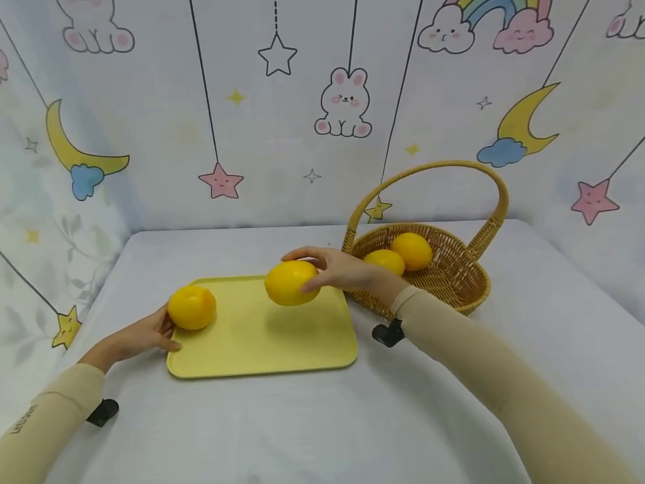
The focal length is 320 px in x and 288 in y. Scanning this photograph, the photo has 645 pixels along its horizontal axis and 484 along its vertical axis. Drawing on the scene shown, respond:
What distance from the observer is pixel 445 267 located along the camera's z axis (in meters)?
0.690

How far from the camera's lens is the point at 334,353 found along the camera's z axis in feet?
1.695

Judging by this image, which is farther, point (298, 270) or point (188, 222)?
point (188, 222)

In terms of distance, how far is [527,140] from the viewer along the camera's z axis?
75.1 cm

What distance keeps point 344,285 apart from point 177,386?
0.303 meters

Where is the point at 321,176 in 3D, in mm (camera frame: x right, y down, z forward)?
(-4, -171, 740)

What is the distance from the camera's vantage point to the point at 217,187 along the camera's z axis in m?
0.709

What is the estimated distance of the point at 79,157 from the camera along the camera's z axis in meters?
0.574

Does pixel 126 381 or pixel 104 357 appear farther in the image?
pixel 126 381

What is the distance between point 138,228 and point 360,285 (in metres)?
0.579

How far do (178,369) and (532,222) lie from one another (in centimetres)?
88.6

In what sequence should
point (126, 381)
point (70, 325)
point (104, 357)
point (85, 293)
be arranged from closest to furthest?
point (104, 357) → point (126, 381) → point (70, 325) → point (85, 293)

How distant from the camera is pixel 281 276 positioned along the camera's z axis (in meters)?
0.469

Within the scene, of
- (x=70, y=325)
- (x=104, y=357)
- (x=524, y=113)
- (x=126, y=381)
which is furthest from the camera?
(x=524, y=113)

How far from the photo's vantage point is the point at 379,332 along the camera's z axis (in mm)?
466

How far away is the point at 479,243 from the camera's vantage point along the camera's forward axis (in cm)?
60.3

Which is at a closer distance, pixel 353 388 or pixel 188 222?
pixel 353 388

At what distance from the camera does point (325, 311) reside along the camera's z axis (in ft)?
1.899

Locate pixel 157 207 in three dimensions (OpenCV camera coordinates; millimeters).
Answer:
(-387, -89, 707)

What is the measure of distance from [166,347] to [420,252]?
0.501 meters

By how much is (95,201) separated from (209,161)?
255mm

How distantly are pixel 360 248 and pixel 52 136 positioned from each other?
0.610 meters

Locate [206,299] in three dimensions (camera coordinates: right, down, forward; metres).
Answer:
(-0.190, 0.105, 0.502)
